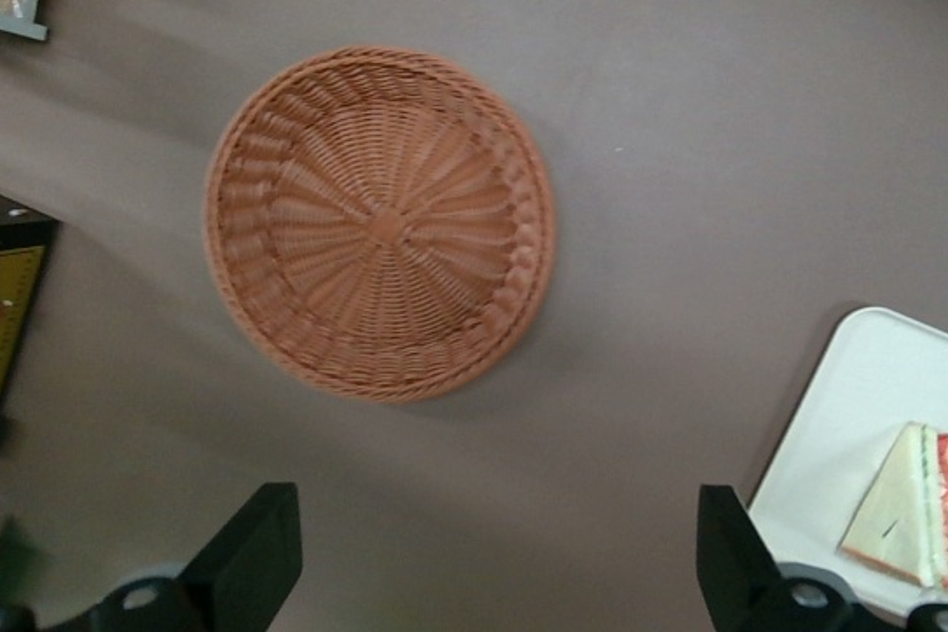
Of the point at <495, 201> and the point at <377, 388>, the point at <495, 201> is lower.
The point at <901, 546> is 63 millimeters above the work surface.
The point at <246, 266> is 33 millimeters above the work surface.
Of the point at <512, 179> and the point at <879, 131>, the point at <512, 179> is higher.
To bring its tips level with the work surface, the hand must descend 452 millimeters.
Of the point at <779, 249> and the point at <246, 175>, the point at <246, 175> is higher.
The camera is 605 millimeters above the work surface.
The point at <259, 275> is 27 millimeters above the work surface.
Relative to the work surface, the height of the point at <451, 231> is 15 millimeters.
